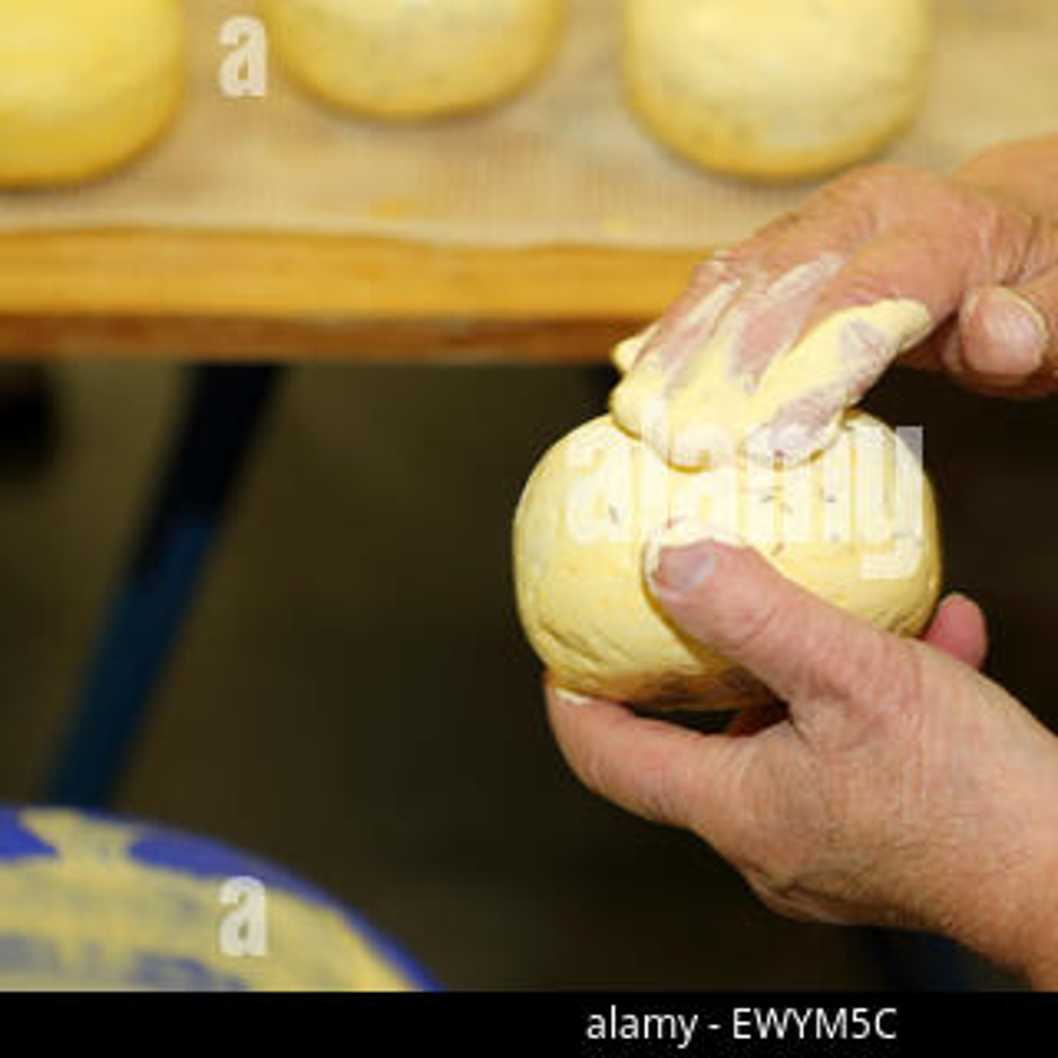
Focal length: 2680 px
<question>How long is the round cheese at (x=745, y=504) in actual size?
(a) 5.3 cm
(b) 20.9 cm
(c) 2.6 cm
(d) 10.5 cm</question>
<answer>d</answer>
